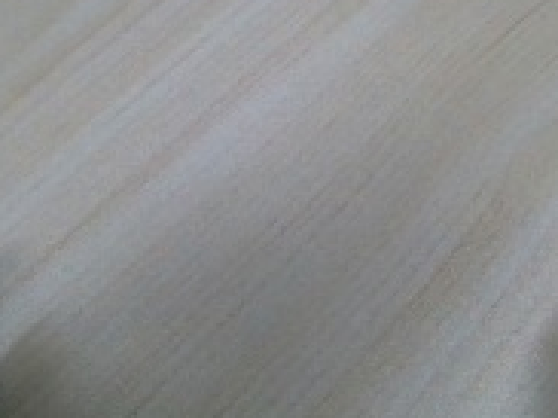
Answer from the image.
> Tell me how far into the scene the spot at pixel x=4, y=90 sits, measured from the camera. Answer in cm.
approx. 12.1 cm
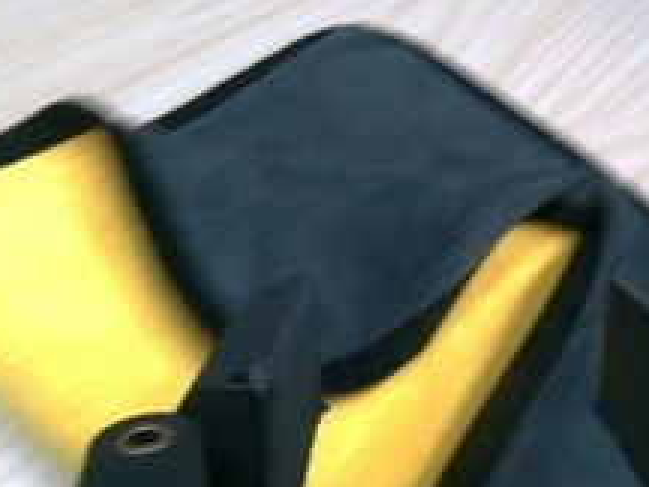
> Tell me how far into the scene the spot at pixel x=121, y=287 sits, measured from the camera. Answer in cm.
approx. 17.4 cm
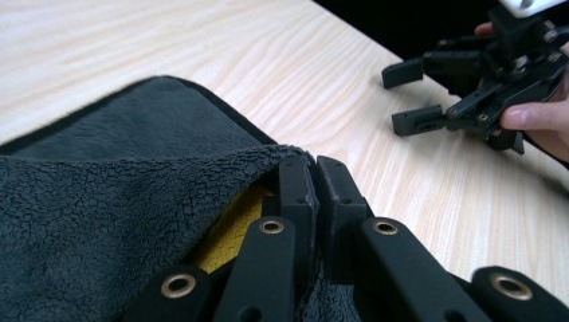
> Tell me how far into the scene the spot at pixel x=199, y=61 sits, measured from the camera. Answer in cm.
approx. 24.2 cm
